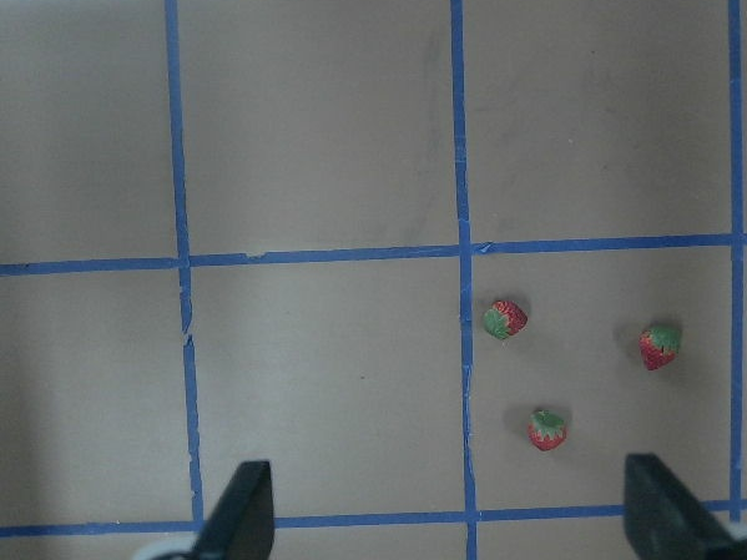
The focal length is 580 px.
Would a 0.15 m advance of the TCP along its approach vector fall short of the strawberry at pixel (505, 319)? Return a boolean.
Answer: True
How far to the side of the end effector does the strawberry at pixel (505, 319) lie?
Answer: 7.2 cm to the right, more or less.
